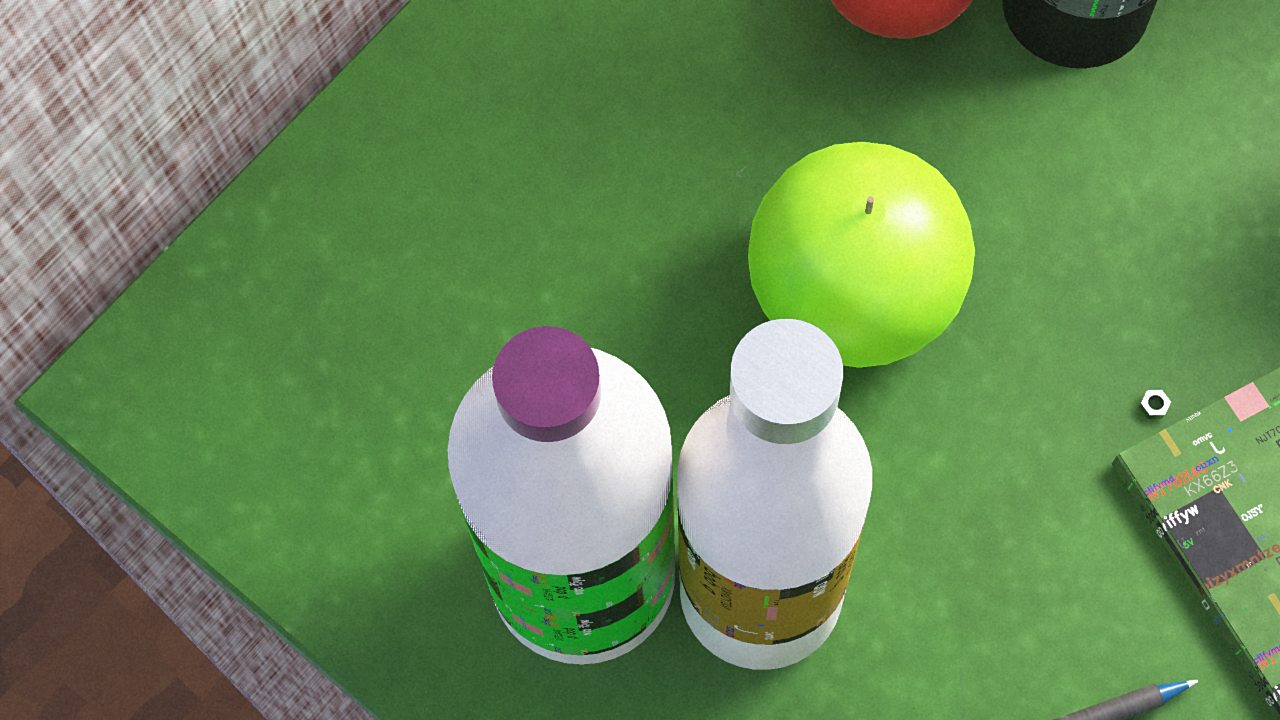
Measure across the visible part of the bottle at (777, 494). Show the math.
Real size ≈ 5.8 cm
Opposite edges: (678, 494), (870, 494)
Size in the image = 870 − 678 = 192 px
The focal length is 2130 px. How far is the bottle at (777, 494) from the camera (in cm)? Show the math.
Distance from the camera = focal length × real size ÷ size in the image = 2130 × 5.8 ÷ 192 = 64.3 cm
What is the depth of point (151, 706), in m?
1.74
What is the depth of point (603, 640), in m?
0.75
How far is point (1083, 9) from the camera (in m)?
0.82
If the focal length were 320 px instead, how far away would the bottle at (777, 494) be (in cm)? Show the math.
Distance from the camera = focal length × real size ÷ size in the image = 320 × 5.8 ÷ 192 = 9.7 cm
